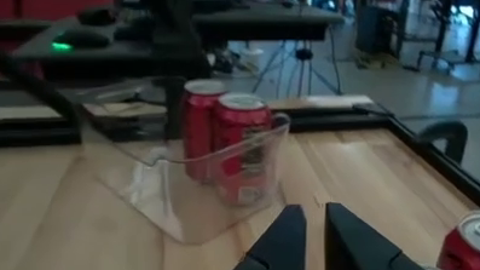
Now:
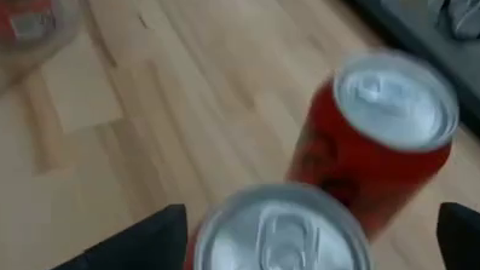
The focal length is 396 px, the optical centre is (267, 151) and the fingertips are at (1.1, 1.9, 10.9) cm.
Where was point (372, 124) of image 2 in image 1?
out of view
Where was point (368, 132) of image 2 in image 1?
out of view
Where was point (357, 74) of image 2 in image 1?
[474, 222]
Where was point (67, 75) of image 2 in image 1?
[264, 226]
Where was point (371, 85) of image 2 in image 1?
out of view
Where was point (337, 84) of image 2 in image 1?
[461, 225]
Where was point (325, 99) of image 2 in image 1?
[454, 234]
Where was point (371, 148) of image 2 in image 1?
out of view
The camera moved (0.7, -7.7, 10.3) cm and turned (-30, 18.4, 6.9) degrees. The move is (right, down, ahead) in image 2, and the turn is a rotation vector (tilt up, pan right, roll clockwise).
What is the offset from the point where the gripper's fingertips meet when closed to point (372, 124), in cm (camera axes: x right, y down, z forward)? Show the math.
Same point in image 1: out of view, so can't triangulate
Depth by eye ≈ 15.6 cm
Right of the camera = (x - centre x) × depth / focal length = (372 - 267) × 15.6 / 396 = 4.1 cm
Down from the camera = (y - centre y) × depth / focal length = (124 - 151) × 15.6 / 396 = -1.1 cm
From the fingertips = (right, down, depth) - fingertips = (4.1, -1.1, 15.6) - (1.1, 1.9, 10.9) = (3.0, -3.0, 4.7) cm
Would closing now pinch that exact spot? no
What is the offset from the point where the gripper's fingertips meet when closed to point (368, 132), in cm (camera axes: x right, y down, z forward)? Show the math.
Same point in image 1: out of view, so can't triangulate
Depth by eye ≈ 15.3 cm
Right of the camera = (x - centre x) × depth / focal length = (368 - 267) × 15.3 / 396 = 3.9 cm
Down from the camera = (y - centre y) × depth / focal length = (132 - 151) × 15.3 / 396 = -0.7 cm
From the fingertips = (right, down, depth) - fingertips = (3.9, -0.7, 15.3) - (1.1, 1.9, 10.9) = (2.8, -2.6, 4.4) cm
Would closing now pinch that exact spot? no
